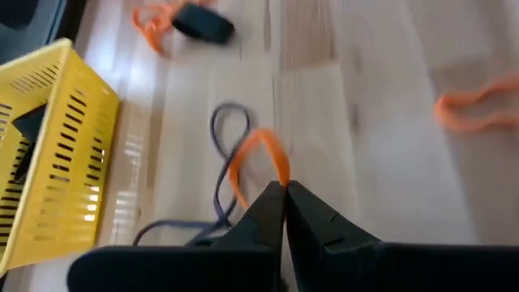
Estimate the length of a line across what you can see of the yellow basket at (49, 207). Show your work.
Real span ≈ 14.5 cm
Edges: (59, 40), (59, 256)
Apparent span = 256 − 40 = 216 px
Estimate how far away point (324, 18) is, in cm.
17.6
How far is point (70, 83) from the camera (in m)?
0.179
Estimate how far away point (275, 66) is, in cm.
17.9
